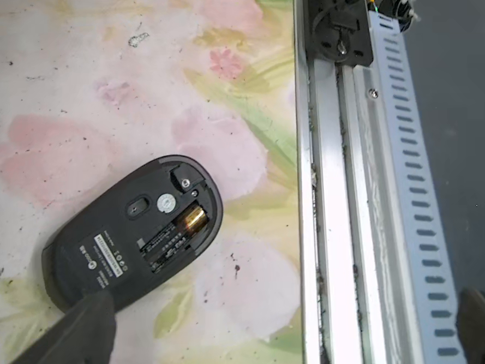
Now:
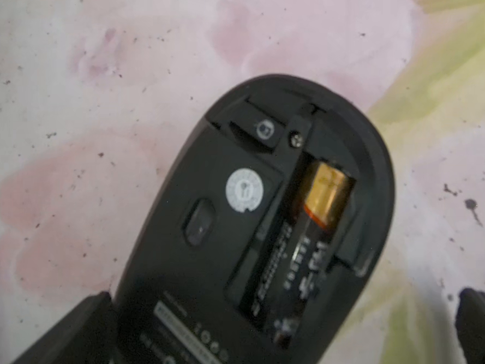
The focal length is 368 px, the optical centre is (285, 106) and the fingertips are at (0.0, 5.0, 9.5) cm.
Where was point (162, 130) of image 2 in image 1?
[123, 148]
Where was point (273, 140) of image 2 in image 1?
[186, 189]
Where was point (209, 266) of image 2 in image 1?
[135, 229]
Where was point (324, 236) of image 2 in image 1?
[186, 235]
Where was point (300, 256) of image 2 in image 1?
[174, 240]
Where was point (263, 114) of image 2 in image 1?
[187, 176]
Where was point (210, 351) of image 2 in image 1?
[118, 264]
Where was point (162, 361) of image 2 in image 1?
[89, 262]
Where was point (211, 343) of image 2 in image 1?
[120, 261]
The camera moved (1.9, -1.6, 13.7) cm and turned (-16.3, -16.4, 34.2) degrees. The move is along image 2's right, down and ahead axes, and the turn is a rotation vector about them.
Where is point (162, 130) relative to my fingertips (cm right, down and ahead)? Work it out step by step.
In image 1: (123, 148)
Lens distortion: small
Corrected for the turn = (123, 148) rotated by (16.3, 16.4, -34.2) degrees = (251, 96)
Parallax in x = 251 - 162 = 89 px
Pixels from centre = 251 - 285 = -34 px
Depth = (focal length × move right - pixels from centre × move ahead) / parallax = (368 × 1.9 - (-34) × 13.7) / 89 = (699.2 - (-465.8)) / 89 = 1165 / 89 = 13.1 cm
Right of the camera = (x - centre x) × depth / focal length = (162 - 285) × 13.1 / 368 = -4.4 cm
Down from the camera = (y - centre y) × depth / focal length = (130 - 106) × 13.1 / 368 = 0.9 cm
Offset = (right, down, depth) - fingertips = (-4.4, 0.9, 13.1) - (0.0, 5.0, 9.5) = (-4.4, -4.1, 3.6) cm
Would the fingertips close on that exact spot? no
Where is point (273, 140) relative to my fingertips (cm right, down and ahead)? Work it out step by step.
In image 1: (186, 189)
Lens distortion: small, but non-square pixels can throw off triangulation
Estimated depth ≈ 9.4 cm
Right of the camera = (x - centre x) × depth / focal length = (273 - 285) × 9.4 / 368 = -0.3 cm
Down from the camera = (y - centre y) × depth / focal length = (140 - 106) × 9.4 / 368 = 0.9 cm
Offset = (right, down, depth) - fingertips = (-0.3, 0.9, 9.4) - (0.0, 5.0, 9.5) = (-0.3, -4.1, -0.1) cm
Would the fingertips close on that exact spot? no
